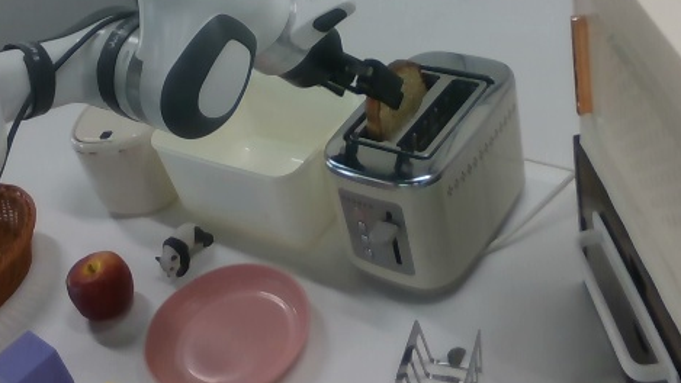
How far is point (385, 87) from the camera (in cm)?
90.8
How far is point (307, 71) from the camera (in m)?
0.874
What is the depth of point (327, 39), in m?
0.875
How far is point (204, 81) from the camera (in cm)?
73.7
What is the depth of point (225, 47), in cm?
74.7
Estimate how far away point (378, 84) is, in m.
0.898
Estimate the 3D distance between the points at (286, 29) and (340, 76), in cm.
11.7
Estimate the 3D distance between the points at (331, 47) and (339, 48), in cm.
1.2
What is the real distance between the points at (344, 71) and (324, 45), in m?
0.044
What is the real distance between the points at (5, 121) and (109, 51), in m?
0.170
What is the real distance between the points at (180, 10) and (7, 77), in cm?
15.4
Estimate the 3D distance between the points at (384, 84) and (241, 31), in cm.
20.1
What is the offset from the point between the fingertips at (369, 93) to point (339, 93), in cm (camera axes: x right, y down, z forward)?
-3.4, 0.0, 2.1
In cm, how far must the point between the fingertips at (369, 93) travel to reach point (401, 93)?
5.2
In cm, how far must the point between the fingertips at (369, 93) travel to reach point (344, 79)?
9.9
